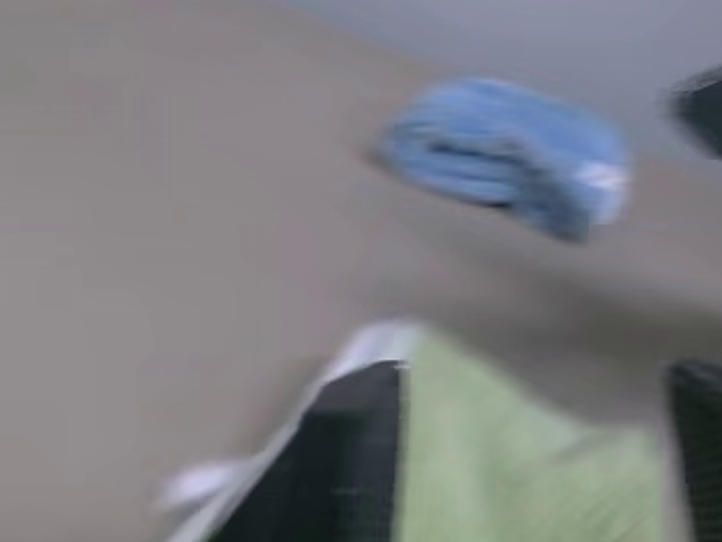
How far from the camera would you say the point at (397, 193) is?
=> Maybe 48.7 cm.
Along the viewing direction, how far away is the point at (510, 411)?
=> I'd estimate 30.0 cm.
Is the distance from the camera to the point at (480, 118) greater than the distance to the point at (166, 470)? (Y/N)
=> Y.
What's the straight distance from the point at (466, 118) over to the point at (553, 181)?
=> It's about 7.2 cm.
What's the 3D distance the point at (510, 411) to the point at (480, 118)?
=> Roughly 26.3 cm in a straight line.
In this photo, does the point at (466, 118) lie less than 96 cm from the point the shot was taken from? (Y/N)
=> Y.
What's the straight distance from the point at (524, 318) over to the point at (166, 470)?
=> I'd say 19.8 cm.
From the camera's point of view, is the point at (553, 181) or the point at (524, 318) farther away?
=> It would be the point at (553, 181).
